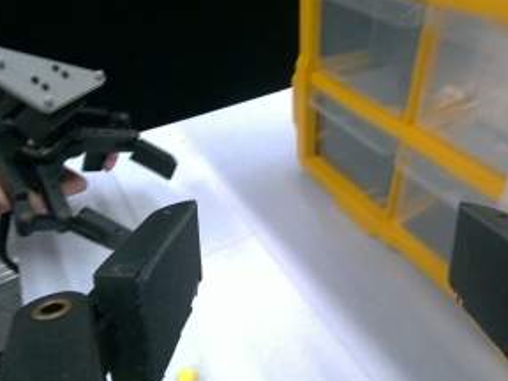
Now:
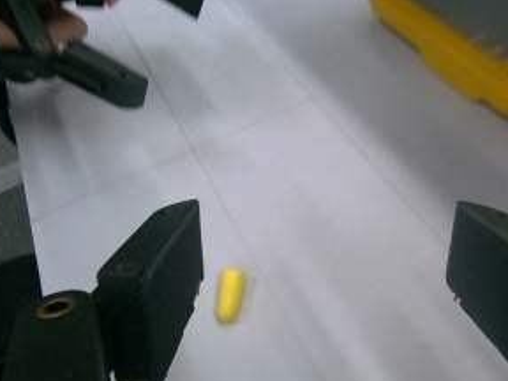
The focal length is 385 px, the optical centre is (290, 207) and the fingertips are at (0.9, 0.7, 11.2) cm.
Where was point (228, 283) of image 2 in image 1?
[183, 380]
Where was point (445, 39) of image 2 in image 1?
[348, 192]
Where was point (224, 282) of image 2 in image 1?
[180, 380]
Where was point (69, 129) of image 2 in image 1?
[63, 256]
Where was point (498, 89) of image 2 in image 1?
[383, 230]
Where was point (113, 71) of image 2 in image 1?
[111, 228]
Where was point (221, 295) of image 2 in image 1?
out of view
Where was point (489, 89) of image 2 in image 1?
[377, 228]
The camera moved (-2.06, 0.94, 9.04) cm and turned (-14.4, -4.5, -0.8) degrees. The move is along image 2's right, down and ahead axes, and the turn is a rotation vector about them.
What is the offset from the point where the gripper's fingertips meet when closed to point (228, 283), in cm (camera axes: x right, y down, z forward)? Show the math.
Match in image 1: (183, 380)
Lens distortion: small, but the point shifts too little to triangulate reliably
Estimated depth: about 18.9 cm
Right of the camera = (x - centre x) * depth / focal length = (228 - 290) * 18.9 / 385 = -3.0 cm
Down from the camera = (y - centre y) * depth / focal length = (283 - 207) * 18.9 / 385 = 3.7 cm
From the fingertips = (right, down, depth) - fingertips = (-3.0, 3.7, 18.9) - (0.9, 0.7, 11.2) = (-3.9, 3.0, 7.7) cm
Is that point where the fingertips would close? no
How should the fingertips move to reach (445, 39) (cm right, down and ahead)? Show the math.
Match in image 1: (348, 192)
Lens distortion: small
Corrected for the turn = (348, 192) rotated by (14.4, 4.5, 0.8) degrees = (384, 92)
Shift in x = 384 - 445 = -61 px
Pixels from centre = 384 - 290 = 94 px
Depth = (focal length * move right - pixels from centre * move ahead) / shift = (385 * (-2.06) - 94 * 9.04) / (-61) = (-793.1 - 849.76) / (-61) = -1642.86 / (-61) = 26.9 cm
Right of the camera: about 10.9 cm
Down from the camera: about -11.9 cm
From the fingertips = (right, down, depth) - fingertips = (10.9, -11.9, 26.9) - (0.9, 0.7, 11.2) = (10.0, -12.6, 15.7) cm
Is that point where the fingertips would close? no
